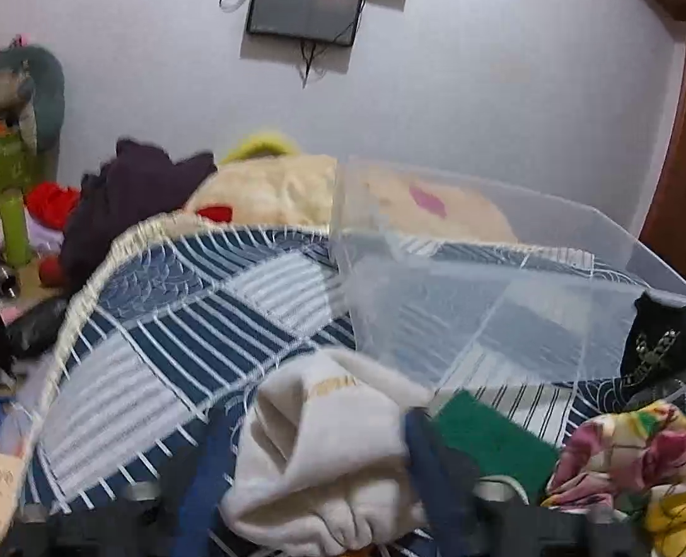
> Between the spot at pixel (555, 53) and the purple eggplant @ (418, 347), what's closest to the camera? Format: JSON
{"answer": null}
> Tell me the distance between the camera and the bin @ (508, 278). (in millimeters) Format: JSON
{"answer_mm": 150}
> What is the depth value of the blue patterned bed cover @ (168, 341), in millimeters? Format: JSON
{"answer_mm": 191}
